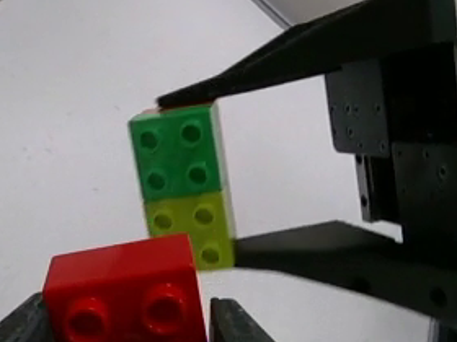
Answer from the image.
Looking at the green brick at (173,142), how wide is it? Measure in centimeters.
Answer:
3 cm
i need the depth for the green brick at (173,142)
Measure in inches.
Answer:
9 in
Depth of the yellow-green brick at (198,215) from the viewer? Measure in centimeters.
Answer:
25 cm
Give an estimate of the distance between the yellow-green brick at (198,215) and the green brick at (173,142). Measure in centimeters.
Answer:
3 cm
